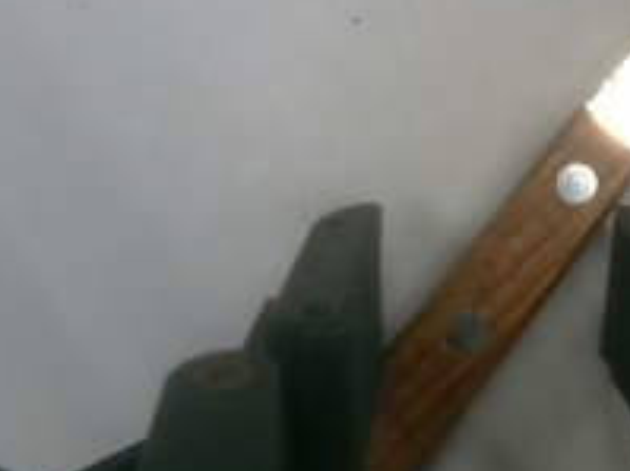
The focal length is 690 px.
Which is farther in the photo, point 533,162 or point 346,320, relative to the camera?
point 533,162

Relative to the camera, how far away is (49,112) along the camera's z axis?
124mm

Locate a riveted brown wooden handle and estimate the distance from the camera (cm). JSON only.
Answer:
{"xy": [508, 282], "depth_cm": 10.3}

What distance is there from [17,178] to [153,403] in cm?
4.4

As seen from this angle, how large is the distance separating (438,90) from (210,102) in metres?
0.04

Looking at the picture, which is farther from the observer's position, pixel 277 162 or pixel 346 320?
pixel 277 162

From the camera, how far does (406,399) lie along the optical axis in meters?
0.09

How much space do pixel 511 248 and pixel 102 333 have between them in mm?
68

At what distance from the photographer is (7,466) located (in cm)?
12.3

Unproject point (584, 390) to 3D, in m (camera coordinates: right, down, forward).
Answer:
(0.043, 0.025, 0.105)

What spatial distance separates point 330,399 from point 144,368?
0.06 m

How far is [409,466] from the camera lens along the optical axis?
0.299 ft

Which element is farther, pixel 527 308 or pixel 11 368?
pixel 11 368

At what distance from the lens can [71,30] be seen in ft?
0.41

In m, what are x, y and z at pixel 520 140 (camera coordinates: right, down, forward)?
(0.034, -0.015, 0.108)

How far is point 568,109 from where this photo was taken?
0.350 feet

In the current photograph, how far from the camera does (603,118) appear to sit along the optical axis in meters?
0.10

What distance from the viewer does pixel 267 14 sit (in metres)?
0.12
